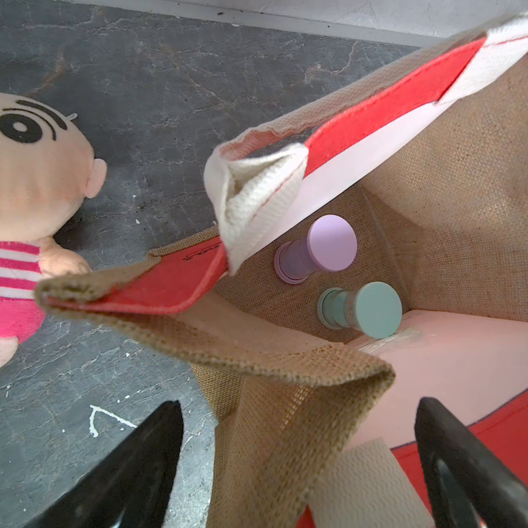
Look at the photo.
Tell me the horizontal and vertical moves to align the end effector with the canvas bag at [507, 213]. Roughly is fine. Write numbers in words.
Fifteen centimetres to the right, two centimetres up.

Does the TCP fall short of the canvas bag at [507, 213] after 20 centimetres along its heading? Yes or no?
No.

